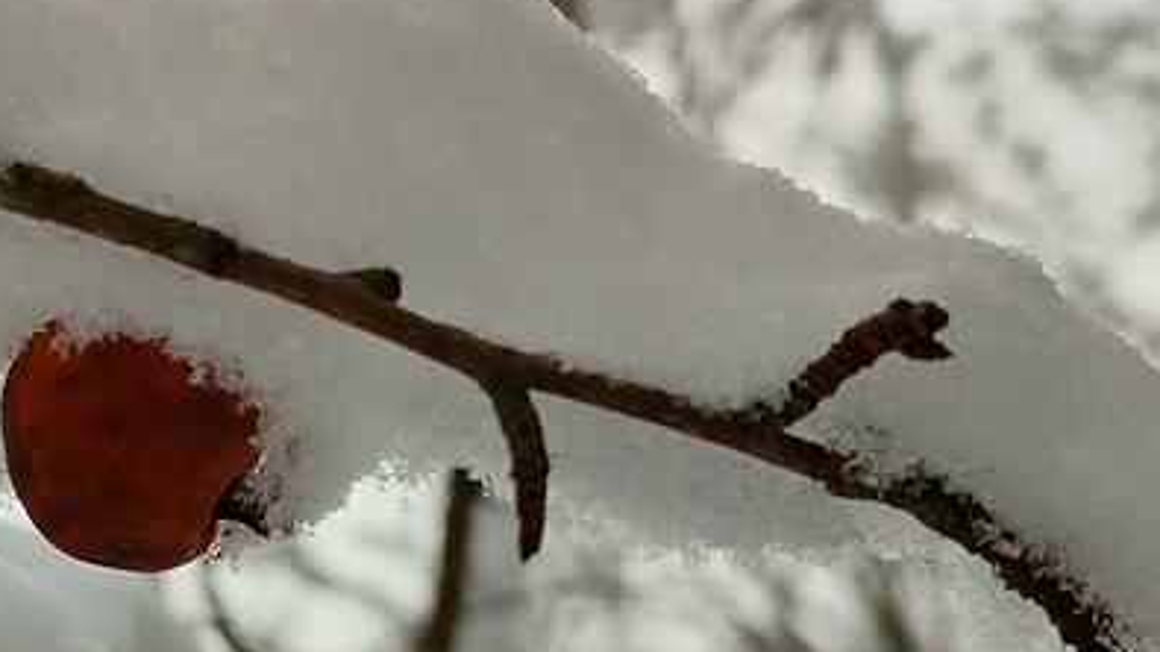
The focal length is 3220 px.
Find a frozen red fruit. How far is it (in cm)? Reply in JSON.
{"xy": [124, 447], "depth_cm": 49.6}
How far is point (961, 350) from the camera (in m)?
0.485
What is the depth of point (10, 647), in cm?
59.7
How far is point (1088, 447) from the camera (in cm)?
48.6
